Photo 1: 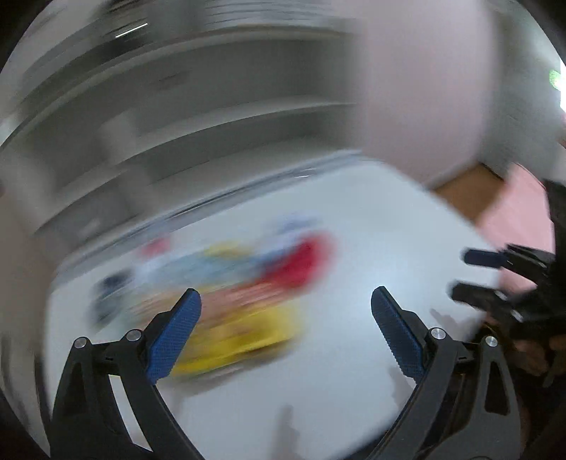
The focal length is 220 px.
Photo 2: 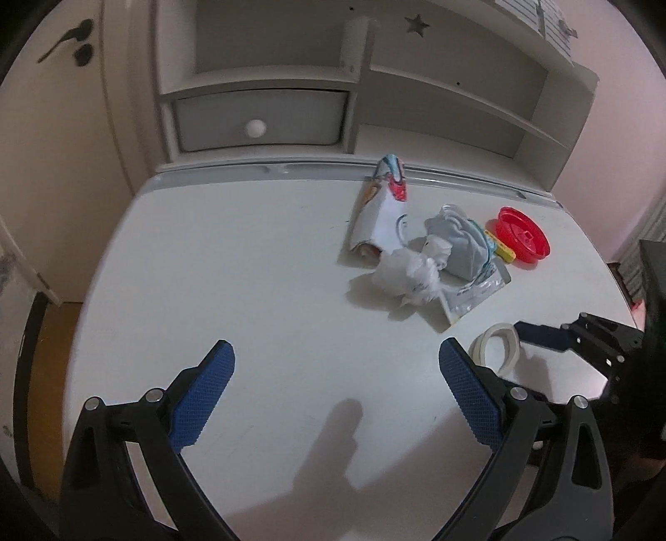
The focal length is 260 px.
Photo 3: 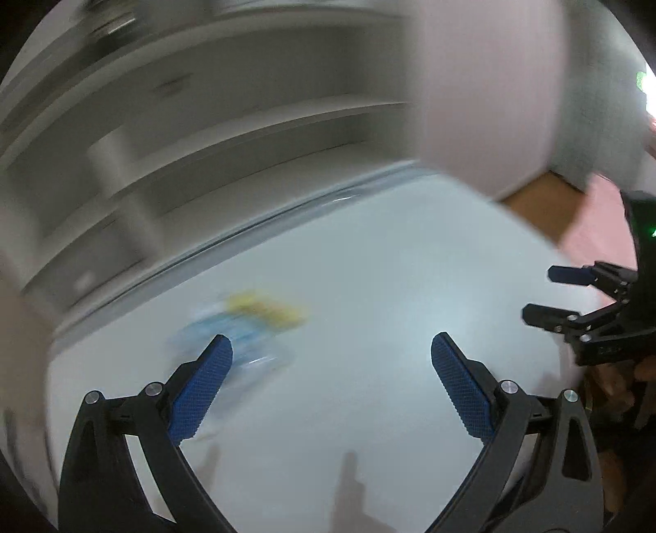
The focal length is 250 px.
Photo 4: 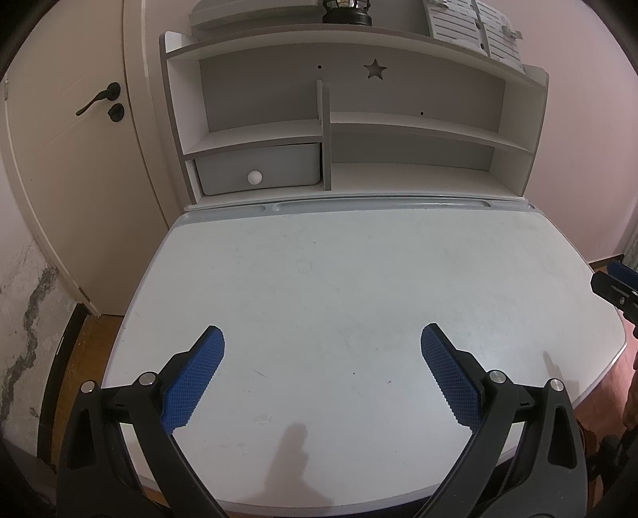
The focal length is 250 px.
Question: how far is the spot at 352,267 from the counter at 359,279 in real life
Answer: 1.9 centimetres

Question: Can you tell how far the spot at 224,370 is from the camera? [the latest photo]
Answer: 18.6 centimetres

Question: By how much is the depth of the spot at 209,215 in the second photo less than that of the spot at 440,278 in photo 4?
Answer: 4.6 centimetres

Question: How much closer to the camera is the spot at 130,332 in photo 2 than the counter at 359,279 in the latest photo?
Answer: 12.9 centimetres

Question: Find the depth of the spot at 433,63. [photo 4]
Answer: 35.4 centimetres

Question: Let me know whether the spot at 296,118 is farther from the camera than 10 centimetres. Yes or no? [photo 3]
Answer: yes

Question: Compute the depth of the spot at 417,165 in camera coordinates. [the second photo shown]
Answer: 32.3 centimetres

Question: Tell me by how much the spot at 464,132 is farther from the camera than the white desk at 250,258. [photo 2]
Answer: 24.3 centimetres

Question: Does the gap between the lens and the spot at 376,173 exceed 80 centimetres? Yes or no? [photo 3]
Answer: no

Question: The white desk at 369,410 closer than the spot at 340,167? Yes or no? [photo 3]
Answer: yes

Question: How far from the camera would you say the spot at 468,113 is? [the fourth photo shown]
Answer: 42.4 centimetres

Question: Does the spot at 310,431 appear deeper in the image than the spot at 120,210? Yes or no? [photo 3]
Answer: no

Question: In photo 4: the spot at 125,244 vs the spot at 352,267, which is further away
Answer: the spot at 125,244

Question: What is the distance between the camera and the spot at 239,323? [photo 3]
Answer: 23.0 centimetres

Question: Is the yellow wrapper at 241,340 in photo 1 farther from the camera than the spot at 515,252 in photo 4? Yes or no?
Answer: no

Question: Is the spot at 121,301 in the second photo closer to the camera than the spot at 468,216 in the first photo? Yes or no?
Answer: yes

